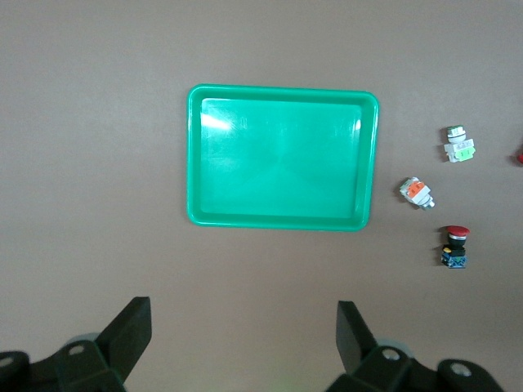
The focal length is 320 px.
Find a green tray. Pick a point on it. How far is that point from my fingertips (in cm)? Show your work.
Where the fingertips would meet: at (244, 319), depth ≈ 16.4 cm
Green tray: at (280, 158), depth ≈ 59.3 cm
Forward = object depth - fingertip depth = 59.3 - 16.4 = 42.9 cm
Right of the fingertips ≈ 4.1 cm
Down from the fingertips ≈ -13.8 cm
Total distance = √(forward² + right² + down²) = √(42.9² + 4.1² + (-13.8)²) = 45.3 cm
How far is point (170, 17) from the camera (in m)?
0.547
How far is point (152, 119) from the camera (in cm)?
57.7
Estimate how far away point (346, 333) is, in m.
0.132
